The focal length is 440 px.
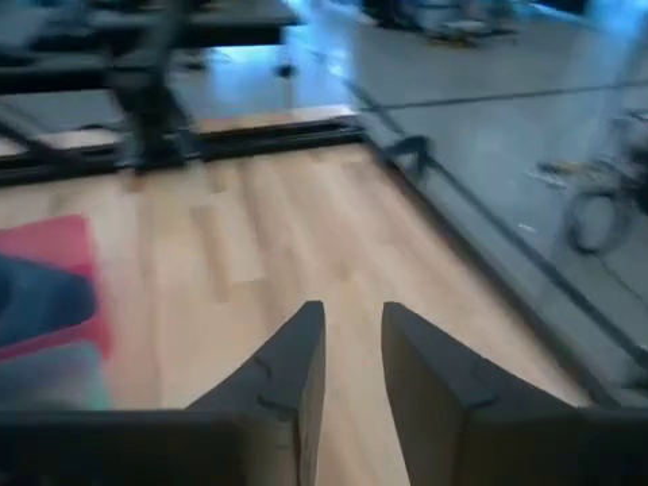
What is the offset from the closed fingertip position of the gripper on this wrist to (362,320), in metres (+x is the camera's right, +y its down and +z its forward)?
(0.034, 0.068, 0.382)

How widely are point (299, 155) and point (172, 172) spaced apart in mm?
221

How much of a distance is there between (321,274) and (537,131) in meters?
2.97

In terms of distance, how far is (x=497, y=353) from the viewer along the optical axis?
1.525 feet

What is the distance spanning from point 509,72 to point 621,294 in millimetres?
2807

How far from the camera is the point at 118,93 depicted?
0.65 metres

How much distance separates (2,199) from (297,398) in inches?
30.44

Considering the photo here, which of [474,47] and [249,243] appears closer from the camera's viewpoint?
[249,243]

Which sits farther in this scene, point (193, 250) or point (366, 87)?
point (366, 87)

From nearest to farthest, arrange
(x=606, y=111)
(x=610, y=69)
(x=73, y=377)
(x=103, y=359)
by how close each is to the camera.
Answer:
(x=73, y=377) → (x=103, y=359) → (x=606, y=111) → (x=610, y=69)

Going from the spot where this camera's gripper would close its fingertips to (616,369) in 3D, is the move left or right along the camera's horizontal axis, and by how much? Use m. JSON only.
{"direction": "right", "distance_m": 0.986}

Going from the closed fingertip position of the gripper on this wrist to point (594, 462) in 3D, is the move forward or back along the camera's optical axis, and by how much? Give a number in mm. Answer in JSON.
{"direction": "back", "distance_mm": 69}

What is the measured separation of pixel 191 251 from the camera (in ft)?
1.87

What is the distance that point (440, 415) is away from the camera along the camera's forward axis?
0.07m

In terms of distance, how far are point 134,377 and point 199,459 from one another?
1.437 ft

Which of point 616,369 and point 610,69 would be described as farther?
point 610,69

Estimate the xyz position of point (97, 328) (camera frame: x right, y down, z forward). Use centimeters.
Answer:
(-20.6, 7.8, 39.4)

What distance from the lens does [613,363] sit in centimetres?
151.1

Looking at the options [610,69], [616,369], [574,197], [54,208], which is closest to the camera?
[54,208]

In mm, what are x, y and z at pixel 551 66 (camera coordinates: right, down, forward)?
(2142, -1661, 4140)

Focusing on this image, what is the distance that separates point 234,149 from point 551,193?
6.986ft

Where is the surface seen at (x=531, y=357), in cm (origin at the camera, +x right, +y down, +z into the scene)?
(21.8, 12.0, 46.2)

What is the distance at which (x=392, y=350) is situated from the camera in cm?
9.7

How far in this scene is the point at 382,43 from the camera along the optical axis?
14.648ft

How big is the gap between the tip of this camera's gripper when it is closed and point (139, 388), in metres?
0.37

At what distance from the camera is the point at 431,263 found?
571 millimetres

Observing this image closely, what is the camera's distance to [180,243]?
582 mm
